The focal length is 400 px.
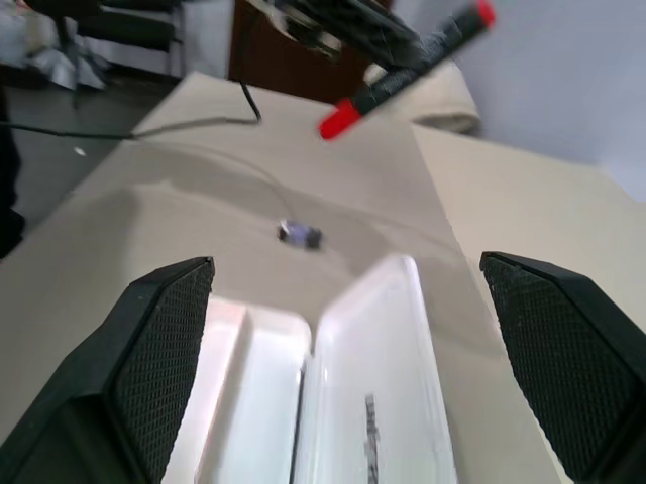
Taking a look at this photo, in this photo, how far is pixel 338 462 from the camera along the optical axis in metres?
0.18

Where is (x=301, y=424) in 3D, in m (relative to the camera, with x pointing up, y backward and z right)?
(-0.103, -0.222, -0.010)

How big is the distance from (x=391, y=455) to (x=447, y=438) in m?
0.03

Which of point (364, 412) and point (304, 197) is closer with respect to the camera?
point (364, 412)

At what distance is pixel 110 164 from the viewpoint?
1.304 ft

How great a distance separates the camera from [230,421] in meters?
0.22

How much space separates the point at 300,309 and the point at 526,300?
23.2cm

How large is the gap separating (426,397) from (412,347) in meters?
0.03

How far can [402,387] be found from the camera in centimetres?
16.9

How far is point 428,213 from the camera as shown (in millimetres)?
463

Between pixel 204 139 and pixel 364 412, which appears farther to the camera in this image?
pixel 204 139

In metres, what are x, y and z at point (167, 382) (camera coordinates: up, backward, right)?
(-0.026, -0.071, -0.027)

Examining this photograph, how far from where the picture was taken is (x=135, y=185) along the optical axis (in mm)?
381

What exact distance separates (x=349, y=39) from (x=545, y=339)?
20.0cm

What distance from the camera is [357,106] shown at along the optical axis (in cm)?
25.4

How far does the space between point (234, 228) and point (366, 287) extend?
0.539 ft

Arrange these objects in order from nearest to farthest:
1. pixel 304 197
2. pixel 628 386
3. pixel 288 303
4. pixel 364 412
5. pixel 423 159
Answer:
pixel 628 386, pixel 364 412, pixel 288 303, pixel 304 197, pixel 423 159

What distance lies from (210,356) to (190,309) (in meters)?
0.18

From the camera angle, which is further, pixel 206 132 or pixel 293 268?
pixel 206 132

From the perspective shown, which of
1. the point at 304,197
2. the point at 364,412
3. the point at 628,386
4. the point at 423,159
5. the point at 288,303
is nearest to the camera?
the point at 628,386

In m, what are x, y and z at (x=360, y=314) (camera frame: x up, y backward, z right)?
(-0.043, -0.236, 0.025)

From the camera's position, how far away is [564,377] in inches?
2.74

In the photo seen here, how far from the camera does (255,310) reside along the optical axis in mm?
271
